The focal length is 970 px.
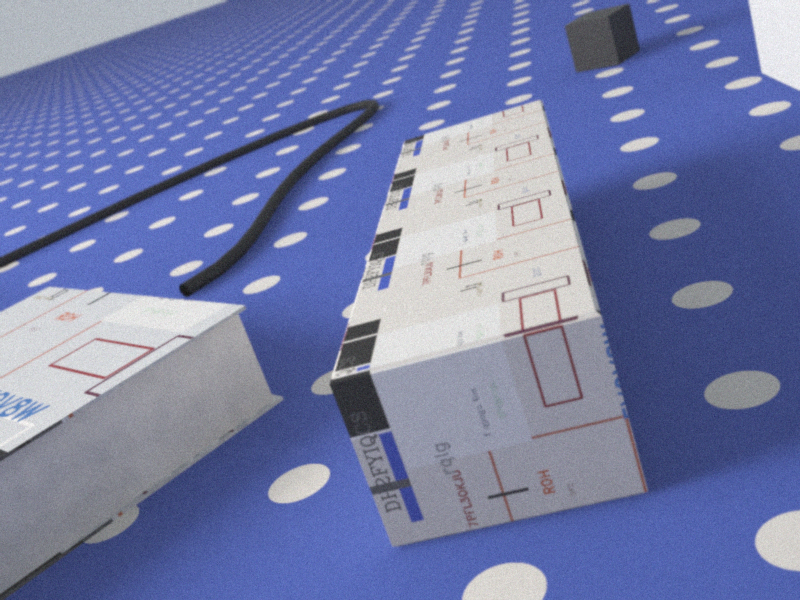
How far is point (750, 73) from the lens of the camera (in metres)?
0.429

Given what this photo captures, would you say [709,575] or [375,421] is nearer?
[709,575]

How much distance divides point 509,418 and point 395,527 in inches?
1.28

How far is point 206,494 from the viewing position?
0.234 metres

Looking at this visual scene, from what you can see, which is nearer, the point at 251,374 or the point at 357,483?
the point at 357,483

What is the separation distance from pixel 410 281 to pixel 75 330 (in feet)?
0.416

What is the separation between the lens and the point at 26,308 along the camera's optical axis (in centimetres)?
33.1

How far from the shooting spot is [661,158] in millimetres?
359

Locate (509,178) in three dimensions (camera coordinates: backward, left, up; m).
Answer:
(-0.257, -0.029, 0.032)

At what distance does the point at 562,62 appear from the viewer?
589mm

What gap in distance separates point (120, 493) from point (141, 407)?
0.021 metres

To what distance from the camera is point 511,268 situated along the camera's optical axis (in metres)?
0.198

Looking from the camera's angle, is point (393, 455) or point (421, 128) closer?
point (393, 455)

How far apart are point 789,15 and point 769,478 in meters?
0.251

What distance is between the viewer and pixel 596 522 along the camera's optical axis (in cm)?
17.8

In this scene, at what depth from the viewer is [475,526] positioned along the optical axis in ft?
0.610

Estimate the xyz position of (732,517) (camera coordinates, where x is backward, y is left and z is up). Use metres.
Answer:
(-0.167, -0.057, -0.037)
